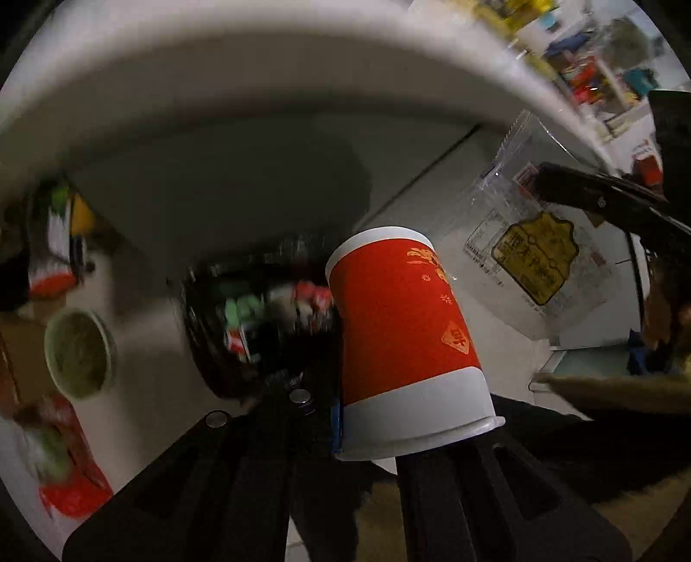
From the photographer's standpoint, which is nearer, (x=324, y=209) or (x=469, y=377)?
(x=469, y=377)

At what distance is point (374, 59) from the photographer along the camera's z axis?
0.312 ft

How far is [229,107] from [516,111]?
9.34 inches

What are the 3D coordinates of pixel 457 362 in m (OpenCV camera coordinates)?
(0.031, 0.023, 0.068)

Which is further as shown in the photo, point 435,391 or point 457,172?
point 457,172

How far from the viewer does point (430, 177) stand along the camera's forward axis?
350 millimetres

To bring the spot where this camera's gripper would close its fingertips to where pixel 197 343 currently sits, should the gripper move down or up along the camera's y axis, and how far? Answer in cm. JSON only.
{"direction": "down", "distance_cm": 6.6}

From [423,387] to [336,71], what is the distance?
136mm

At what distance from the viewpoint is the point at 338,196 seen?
1.114ft

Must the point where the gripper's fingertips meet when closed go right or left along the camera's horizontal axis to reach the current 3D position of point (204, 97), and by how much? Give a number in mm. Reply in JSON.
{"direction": "left", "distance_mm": 64}

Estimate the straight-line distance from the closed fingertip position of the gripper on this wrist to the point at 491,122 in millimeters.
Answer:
245

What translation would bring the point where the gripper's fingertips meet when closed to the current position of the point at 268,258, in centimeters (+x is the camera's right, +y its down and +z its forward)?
(-13.4, -7.3, 30.8)

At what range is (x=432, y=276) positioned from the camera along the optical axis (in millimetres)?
88

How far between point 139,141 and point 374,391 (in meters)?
0.158

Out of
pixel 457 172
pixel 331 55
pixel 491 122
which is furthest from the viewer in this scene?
pixel 457 172

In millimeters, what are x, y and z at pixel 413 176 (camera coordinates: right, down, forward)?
(93, -146, 345)

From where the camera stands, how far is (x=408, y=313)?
77mm

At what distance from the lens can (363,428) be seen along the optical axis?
66 millimetres

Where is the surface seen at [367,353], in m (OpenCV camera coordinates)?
(0.006, 0.021, 0.076)

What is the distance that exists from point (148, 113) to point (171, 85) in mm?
19

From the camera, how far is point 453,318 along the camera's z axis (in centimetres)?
7.9

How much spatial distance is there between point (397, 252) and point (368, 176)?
0.236 m

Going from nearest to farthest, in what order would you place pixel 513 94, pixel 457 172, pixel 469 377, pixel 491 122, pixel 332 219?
pixel 469 377
pixel 513 94
pixel 491 122
pixel 457 172
pixel 332 219

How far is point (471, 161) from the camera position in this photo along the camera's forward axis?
1.025 feet

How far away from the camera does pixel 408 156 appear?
264 millimetres

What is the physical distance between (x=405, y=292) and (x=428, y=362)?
0.077 ft

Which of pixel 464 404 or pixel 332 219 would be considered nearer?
pixel 464 404
